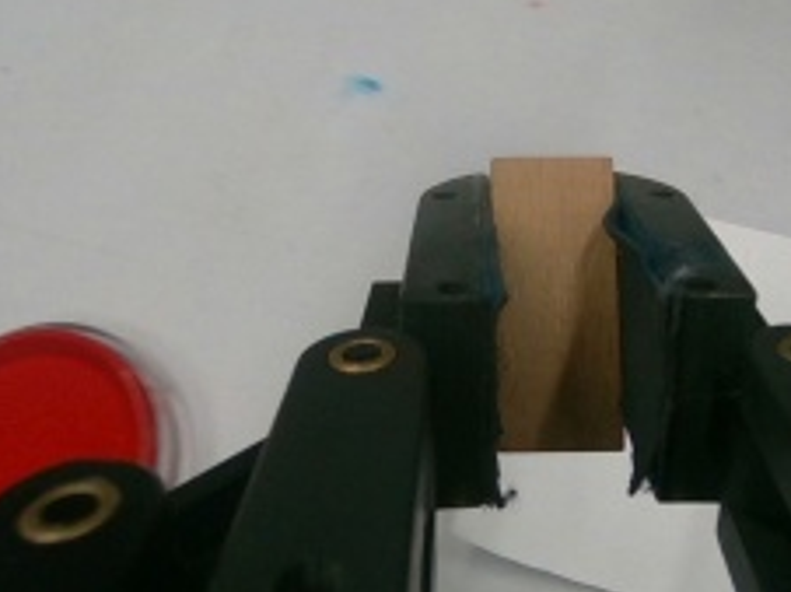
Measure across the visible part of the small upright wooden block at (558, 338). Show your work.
Actual span ≈ 3.9 cm
Endpoints: (552, 161), (562, 451)
Span in the image = √((562 - 552)² + (451 - 161)²) = 290 px
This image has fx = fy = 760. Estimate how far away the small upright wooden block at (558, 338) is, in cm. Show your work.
Distance = focal length × actual span / span in the image = 760 × 3.9 / 290 = 10.2 cm
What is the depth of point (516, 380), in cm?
10.1
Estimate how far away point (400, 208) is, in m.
0.221
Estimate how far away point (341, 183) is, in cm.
22.7
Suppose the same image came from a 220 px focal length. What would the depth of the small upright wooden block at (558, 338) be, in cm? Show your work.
Distance = focal length × actual span / span in the image = 220 × 3.9 / 290 = 3.0 cm
